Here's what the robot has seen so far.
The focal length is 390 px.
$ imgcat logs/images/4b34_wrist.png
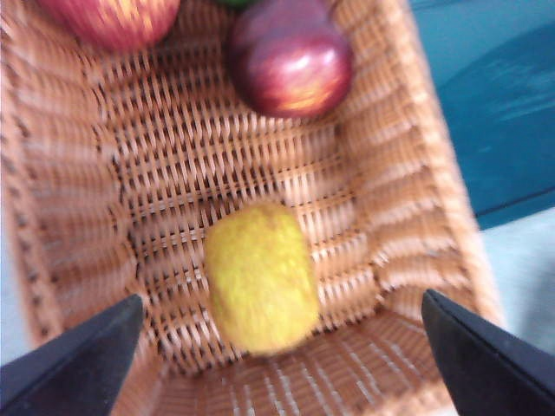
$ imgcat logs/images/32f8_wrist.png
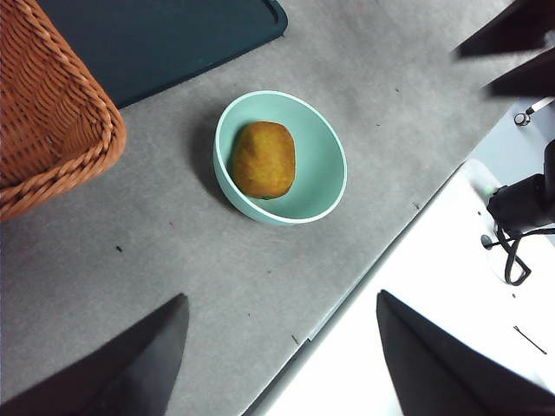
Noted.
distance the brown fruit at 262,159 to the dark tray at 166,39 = 15.8 cm
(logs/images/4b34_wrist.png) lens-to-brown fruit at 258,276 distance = 17.3 cm
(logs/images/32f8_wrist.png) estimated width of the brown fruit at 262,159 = 5.5 cm
